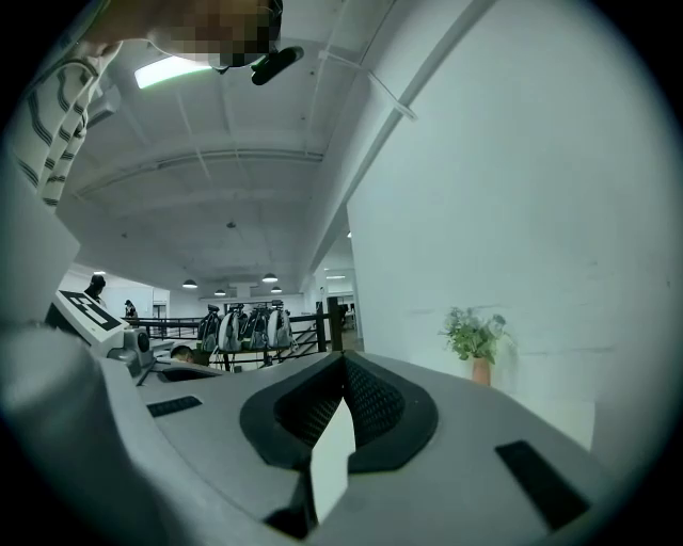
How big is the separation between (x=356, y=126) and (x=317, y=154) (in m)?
1.32

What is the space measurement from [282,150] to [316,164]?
635 mm

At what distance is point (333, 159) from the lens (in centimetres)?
184.2

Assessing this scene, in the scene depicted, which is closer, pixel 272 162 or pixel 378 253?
pixel 378 253

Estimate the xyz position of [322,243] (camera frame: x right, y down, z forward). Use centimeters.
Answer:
(-32.8, -47.9, 267.3)

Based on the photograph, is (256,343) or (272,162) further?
(272,162)

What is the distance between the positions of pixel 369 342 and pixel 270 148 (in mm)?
2881

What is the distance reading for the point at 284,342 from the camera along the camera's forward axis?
5.158ft

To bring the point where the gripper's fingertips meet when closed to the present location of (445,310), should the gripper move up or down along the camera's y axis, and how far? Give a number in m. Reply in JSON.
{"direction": "down", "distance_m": 0.105}

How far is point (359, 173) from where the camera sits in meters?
1.22

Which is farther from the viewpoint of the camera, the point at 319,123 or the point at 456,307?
the point at 319,123

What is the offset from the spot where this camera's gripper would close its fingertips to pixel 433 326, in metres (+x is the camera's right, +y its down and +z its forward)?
(0.409, 0.188, 0.527)

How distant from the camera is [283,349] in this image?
1565 mm

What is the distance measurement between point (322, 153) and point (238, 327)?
2731mm

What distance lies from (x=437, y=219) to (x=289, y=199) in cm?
321.7

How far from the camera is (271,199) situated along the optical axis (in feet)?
9.86

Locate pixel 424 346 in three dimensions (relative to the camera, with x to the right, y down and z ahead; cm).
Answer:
(39.0, 35.4, 68.1)

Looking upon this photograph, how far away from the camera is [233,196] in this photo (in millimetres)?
2632

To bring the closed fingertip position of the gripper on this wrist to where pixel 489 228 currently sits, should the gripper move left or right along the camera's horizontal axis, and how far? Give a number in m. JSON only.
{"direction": "right", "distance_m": 0.482}

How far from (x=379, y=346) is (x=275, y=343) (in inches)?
42.78

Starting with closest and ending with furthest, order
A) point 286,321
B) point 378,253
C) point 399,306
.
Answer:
point 399,306, point 378,253, point 286,321

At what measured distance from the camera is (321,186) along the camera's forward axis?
2428mm

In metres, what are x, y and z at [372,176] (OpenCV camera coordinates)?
(0.229, -0.717, 1.093)

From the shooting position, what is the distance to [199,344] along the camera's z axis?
1.24 m

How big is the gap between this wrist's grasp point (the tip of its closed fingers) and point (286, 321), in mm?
1795

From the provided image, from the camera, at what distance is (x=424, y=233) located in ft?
2.25

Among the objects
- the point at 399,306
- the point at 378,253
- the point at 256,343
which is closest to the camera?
the point at 399,306
